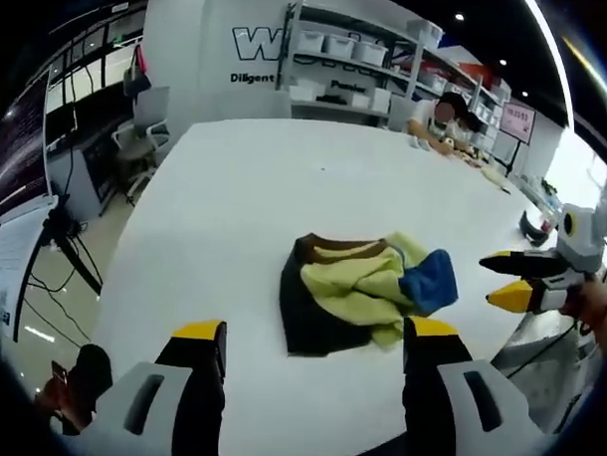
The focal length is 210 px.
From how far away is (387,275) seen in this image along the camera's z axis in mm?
245

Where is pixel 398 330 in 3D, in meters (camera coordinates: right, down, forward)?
(0.116, 0.126, 0.219)

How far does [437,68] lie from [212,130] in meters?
3.592

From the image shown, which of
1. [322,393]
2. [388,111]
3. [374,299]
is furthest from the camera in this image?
[388,111]

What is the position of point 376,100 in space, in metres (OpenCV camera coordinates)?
(0.869, -1.537, 2.091)

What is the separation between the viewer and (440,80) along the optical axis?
6.348 feet

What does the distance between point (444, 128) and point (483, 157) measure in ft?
2.151

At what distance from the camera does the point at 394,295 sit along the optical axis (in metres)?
0.234

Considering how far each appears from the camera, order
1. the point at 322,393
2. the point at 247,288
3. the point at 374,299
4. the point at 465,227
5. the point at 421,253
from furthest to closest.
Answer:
the point at 465,227 > the point at 421,253 > the point at 247,288 > the point at 374,299 > the point at 322,393

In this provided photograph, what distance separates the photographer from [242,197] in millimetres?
429

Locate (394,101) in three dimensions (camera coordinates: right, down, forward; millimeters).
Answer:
(849, -1196, 1592)

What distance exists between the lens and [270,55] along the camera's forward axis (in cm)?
188.4

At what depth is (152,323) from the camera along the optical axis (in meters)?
0.206

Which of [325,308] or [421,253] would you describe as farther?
[421,253]

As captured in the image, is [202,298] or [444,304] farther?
[444,304]

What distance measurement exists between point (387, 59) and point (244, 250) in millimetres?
3337

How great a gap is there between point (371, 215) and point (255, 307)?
0.999 feet

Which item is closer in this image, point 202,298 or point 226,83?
point 202,298

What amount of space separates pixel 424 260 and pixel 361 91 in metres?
3.020

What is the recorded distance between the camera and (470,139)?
272.0 centimetres

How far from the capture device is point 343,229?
1.282ft

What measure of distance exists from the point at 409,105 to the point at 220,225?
80.92 inches

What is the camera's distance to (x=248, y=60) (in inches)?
73.07
